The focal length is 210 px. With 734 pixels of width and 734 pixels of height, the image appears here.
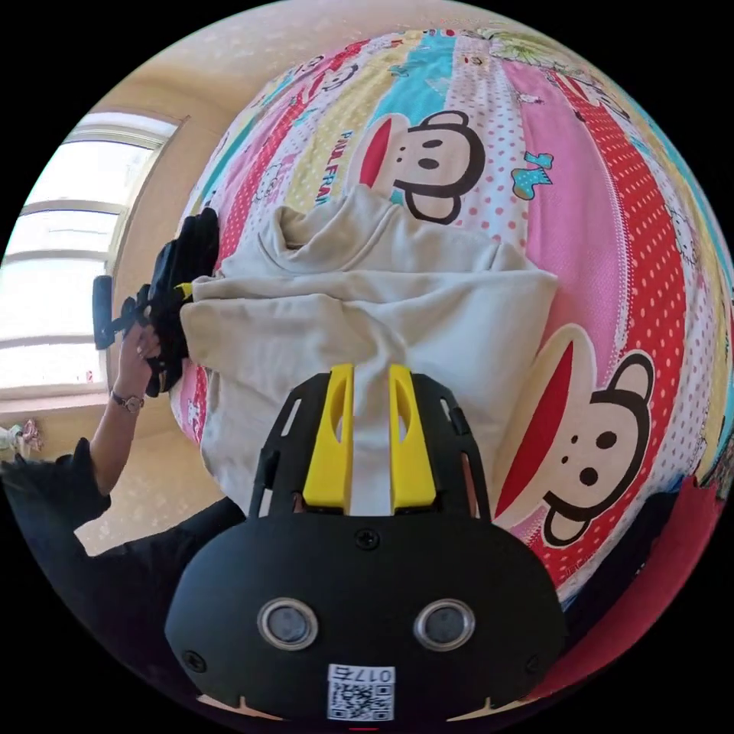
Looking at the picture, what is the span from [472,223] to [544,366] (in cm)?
16.8

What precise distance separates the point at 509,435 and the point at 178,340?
647mm

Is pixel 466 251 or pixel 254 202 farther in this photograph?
pixel 254 202

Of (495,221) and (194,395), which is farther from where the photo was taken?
(194,395)

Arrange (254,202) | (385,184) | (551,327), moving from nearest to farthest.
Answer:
(551,327)
(385,184)
(254,202)

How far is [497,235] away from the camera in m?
0.174

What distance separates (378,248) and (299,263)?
0.101 meters

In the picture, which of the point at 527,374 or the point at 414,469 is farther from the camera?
the point at 527,374

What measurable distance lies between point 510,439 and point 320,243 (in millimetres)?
298

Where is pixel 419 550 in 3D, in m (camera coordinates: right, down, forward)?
(0.013, 0.044, 0.042)

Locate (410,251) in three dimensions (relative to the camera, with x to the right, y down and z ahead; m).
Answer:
(0.044, -0.130, 0.201)

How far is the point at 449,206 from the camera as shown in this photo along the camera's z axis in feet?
0.631

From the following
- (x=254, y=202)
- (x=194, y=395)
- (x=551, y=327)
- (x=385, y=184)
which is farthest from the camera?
(x=194, y=395)

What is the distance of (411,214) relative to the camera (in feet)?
0.697

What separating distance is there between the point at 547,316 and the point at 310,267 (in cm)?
26.4

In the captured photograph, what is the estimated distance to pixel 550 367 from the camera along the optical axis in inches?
6.32

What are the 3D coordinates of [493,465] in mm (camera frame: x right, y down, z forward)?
(128, 92, 185)

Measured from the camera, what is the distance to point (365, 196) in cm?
20.4

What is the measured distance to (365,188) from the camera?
0.205 meters

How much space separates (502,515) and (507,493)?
0.029 m

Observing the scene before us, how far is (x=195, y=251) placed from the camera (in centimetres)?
38.8

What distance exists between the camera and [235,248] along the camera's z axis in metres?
0.360

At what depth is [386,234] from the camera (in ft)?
0.675
